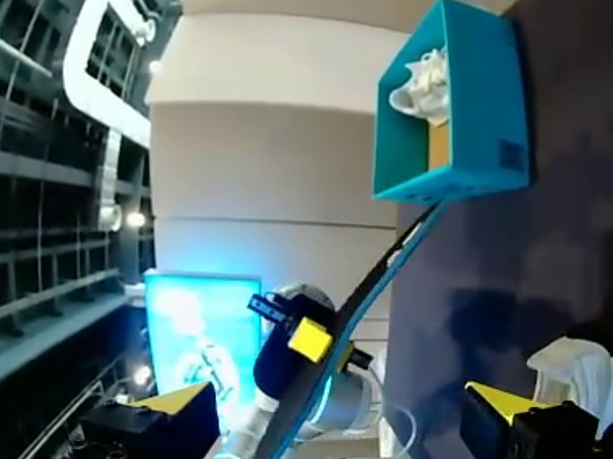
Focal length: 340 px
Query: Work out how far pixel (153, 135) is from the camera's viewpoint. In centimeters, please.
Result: Roughly 171.7 centimeters
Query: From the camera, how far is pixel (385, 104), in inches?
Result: Roughly 30.6 inches
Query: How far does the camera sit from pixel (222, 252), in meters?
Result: Roughly 2.034 meters
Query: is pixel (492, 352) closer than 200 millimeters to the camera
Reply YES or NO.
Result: NO
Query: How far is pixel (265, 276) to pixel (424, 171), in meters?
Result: Roughly 1.456 meters
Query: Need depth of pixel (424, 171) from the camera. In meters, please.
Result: Roughly 0.780 meters
